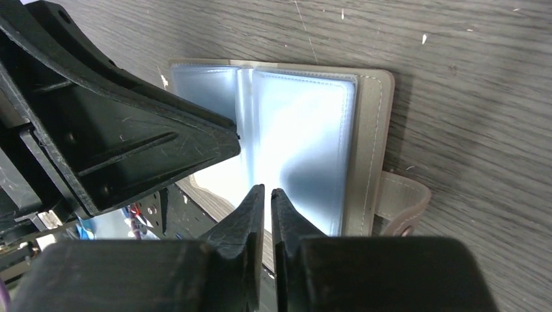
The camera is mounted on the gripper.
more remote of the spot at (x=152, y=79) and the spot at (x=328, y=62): The spot at (x=152, y=79).
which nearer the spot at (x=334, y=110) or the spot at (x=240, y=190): The spot at (x=334, y=110).
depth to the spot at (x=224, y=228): 3.5 inches.
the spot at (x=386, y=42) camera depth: 4.3 inches.
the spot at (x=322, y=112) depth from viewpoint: 4.9 inches.
